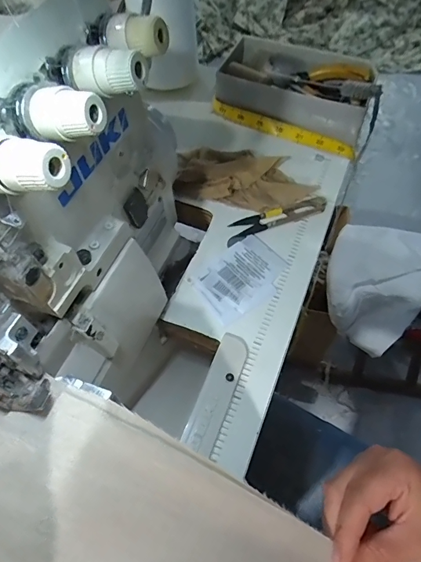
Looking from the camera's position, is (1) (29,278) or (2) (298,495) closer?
(1) (29,278)

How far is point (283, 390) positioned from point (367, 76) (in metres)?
0.822

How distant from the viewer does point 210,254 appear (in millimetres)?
378

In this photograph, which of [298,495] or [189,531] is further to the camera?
[298,495]

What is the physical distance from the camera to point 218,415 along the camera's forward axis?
301mm

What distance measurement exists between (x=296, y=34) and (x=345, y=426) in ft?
5.748

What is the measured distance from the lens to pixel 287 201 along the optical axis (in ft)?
1.368

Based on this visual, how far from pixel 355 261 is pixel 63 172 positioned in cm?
89.2

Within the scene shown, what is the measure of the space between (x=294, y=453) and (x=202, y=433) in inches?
8.22

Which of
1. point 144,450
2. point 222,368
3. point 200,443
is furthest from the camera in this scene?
point 222,368

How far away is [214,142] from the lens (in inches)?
19.90

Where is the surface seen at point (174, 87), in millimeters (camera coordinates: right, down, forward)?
(-47, -253, 517)

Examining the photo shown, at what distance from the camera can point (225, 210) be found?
418mm

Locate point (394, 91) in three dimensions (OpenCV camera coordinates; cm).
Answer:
(88.8, -91.6, 191.4)

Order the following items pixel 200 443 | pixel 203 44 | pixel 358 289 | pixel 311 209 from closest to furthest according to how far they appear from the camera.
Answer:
pixel 200 443, pixel 311 209, pixel 358 289, pixel 203 44

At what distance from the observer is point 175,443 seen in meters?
0.226

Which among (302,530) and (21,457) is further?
(302,530)

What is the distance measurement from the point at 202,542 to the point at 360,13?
228.4cm

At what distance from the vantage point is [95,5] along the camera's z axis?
208 millimetres

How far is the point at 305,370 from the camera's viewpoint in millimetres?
1116

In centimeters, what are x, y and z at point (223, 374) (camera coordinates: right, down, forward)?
(1.0, 7.4, 31.6)

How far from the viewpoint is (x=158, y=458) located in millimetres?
218

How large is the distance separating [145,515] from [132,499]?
11mm
